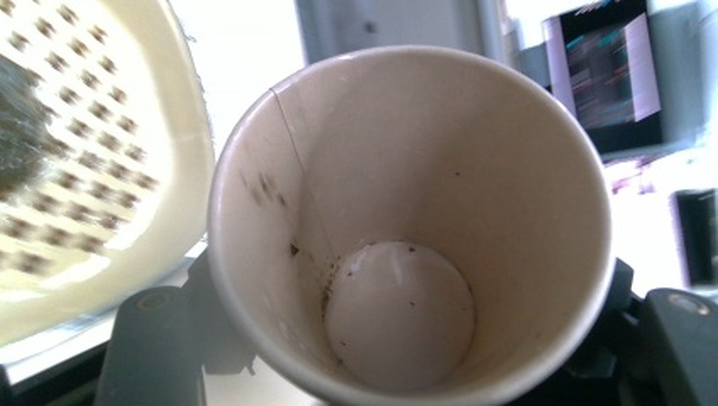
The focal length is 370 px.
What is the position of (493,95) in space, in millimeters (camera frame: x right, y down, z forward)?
(32, -25, 87)

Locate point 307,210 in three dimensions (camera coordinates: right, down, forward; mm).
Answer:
(-16, 3, 115)

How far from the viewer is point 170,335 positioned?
0.192 ft

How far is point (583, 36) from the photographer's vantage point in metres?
1.379

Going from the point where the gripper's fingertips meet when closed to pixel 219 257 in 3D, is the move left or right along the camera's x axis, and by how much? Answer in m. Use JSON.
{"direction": "left", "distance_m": 0.033}

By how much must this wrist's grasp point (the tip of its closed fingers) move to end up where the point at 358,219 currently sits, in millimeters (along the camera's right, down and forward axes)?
(-9, 0, 28)

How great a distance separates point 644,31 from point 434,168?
1.662 meters

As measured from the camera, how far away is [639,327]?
0.065 meters

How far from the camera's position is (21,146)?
0.414 ft

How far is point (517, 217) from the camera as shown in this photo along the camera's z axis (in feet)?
0.308

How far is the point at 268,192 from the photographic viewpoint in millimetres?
90

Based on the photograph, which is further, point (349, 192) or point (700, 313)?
point (349, 192)

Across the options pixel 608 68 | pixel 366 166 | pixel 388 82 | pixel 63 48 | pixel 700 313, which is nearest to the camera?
pixel 700 313

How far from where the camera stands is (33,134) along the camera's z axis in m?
0.129

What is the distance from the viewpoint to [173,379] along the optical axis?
0.168ft

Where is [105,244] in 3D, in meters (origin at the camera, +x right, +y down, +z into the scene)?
(-0.099, 0.017, 0.144)

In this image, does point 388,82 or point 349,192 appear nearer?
point 388,82

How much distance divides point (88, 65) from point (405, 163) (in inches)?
5.27

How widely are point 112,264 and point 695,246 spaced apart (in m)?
1.590

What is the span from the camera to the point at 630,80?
4.521 feet

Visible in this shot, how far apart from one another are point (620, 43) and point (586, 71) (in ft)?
0.443

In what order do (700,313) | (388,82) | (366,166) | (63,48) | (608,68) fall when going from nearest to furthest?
(700,313), (388,82), (366,166), (63,48), (608,68)

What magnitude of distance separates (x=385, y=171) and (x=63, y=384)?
0.093m

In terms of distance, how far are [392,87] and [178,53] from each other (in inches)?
4.49

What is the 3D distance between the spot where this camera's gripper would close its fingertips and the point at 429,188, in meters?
0.024

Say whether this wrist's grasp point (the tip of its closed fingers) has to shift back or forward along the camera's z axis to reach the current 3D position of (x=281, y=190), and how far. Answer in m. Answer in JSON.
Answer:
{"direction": "back", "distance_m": 0.017}
